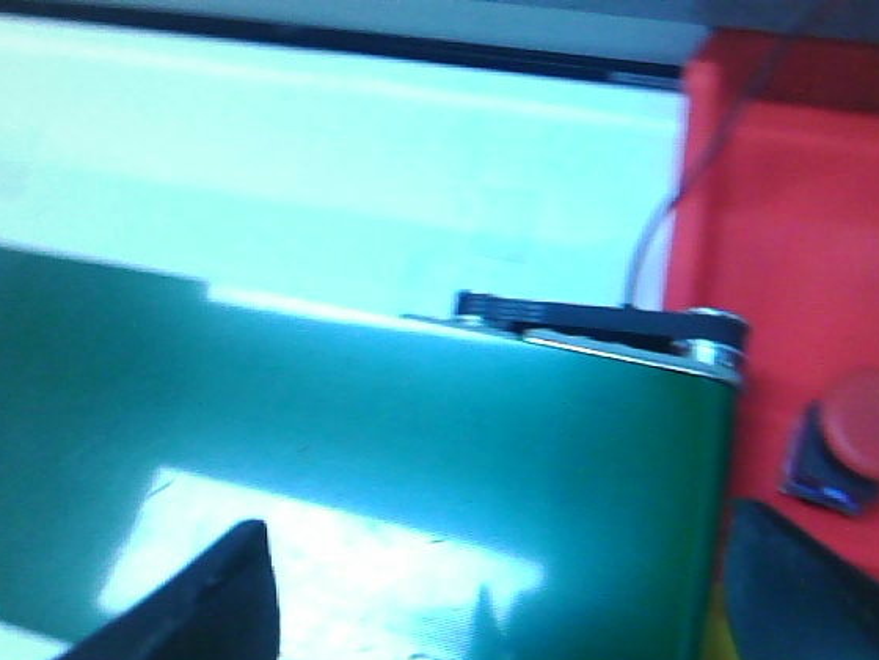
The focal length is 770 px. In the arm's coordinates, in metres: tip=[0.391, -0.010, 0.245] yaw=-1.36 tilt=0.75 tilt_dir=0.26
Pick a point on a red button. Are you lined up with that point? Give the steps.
Red button: at (876, 417)
Where the gripper would land if lowered vertically: (535, 628)
Gap right in the image ≈ 0.118 m
Gap up in the image ≈ 0.065 m
Image right, in the arm's axes = (cos(yaw), sin(yaw)) = (cos(-1.36), sin(-1.36)) = (0.209, -0.978)
Image up, in the arm's axes = (-sin(yaw), cos(yaw)) = (0.978, 0.209)
Move = gap right * image right + gap up * image up = 0.118 * (0.209, -0.978) + 0.065 * (0.978, 0.209) = (0.088, -0.102) m
New position = tip + move = (0.391, -0.010) + (0.088, -0.102) = (0.479, -0.112) m
Length of the move = sqrt(0.088^2 + (-0.102)^2) = 0.135 m
Lined up (within 0.02 m)? 0.135 >= 0.02, so no
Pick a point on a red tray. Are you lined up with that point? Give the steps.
Red tray: at (840, 227)
Where the gripper would land if lowered vertically: (535, 628)
Gap right in the image ≈ 0.150 m
Gap up in the image ≈ 0.180 m
Image right, in the arm's axes = (cos(yaw), sin(yaw)) = (cos(-1.36), sin(-1.36)) = (0.209, -0.978)
Image up, in the arm's axes = (-sin(yaw), cos(yaw)) = (0.978, 0.209)
Move = gap right * image right + gap up * image up = 0.150 * (0.209, -0.978) + 0.180 * (0.978, 0.209) = (0.207, -0.109) m
New position = tip + move = (0.391, -0.010) + (0.207, -0.109) = (0.598, -0.119) m
Length of the move = sqrt(0.207^2 + (-0.109)^2) = 0.234 m
Lined up (within 0.02 m)? 0.234 >= 0.02, so no
